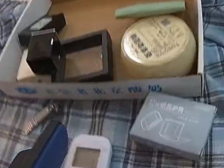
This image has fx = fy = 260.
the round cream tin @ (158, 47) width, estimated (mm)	69
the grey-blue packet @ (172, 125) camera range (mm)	207
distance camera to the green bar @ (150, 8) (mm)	251
